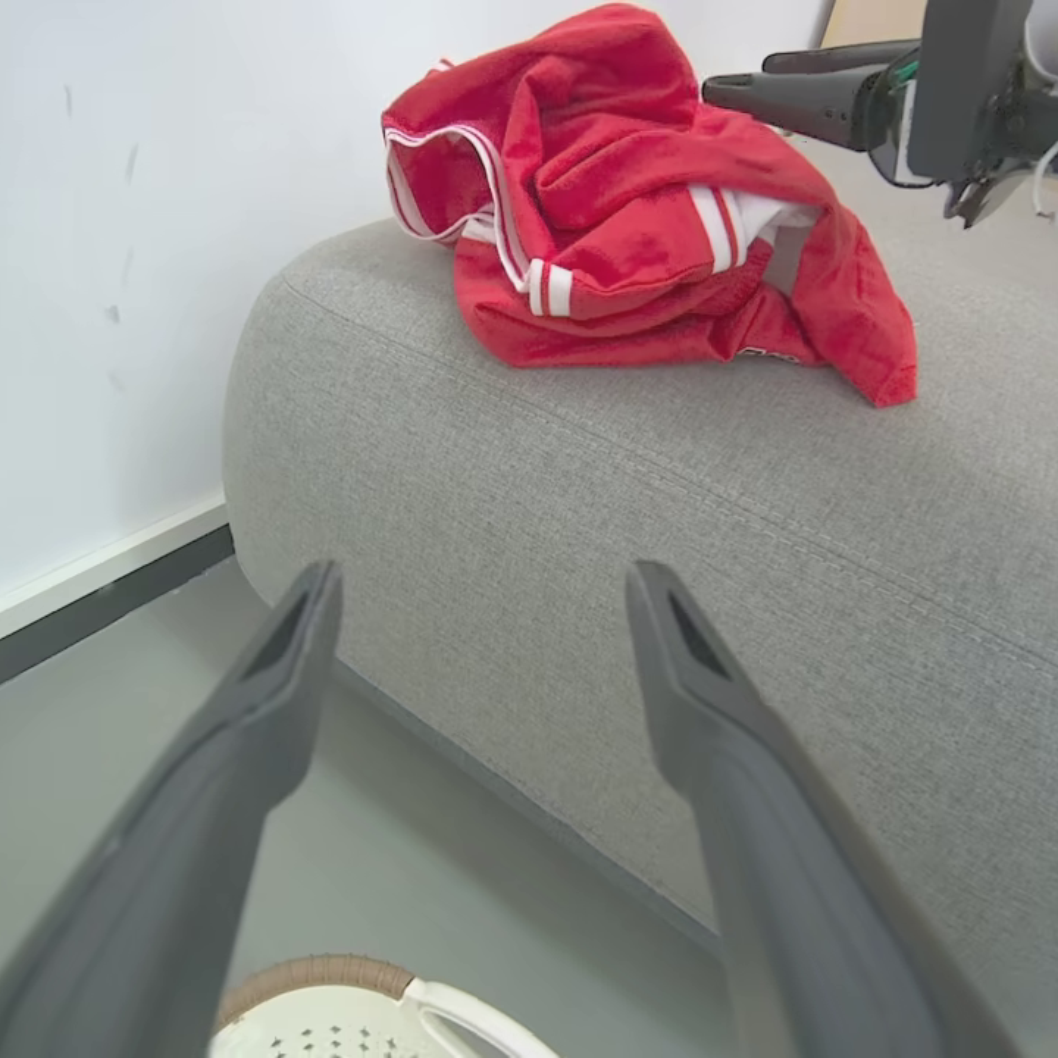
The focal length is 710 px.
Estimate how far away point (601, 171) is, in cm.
29.8
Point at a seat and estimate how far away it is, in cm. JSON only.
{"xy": [788, 588], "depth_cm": 28.4}
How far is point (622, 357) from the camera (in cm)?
32.1
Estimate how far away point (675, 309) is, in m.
0.300
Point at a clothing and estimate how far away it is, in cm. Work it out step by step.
Pixel: (625, 222)
Edge pixels: (537, 367), (773, 131)
Apparent size = sqrt((773 - 537)**2 + (367 - 131)**2) = 334 px
Actual size ~ 13.8 cm
Distance = focal length * actual size / apparent size = 710 * 13.8 / 334 = 29.3 cm
